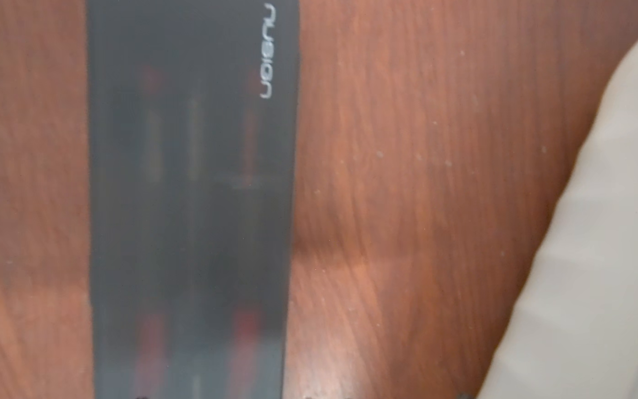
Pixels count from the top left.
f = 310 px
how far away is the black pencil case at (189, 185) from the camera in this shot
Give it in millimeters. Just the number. 107
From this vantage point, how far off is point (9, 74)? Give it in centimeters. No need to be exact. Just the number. 12
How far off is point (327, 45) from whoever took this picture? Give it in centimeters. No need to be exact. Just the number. 13
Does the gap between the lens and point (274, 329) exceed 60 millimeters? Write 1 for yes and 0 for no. 1
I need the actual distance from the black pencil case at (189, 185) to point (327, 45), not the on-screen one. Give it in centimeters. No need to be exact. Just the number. 8
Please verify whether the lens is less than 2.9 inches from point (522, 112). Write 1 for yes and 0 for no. 0
